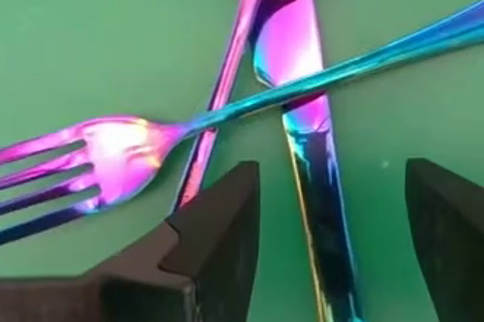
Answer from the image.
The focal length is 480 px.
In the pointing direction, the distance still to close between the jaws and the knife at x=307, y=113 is 1in.
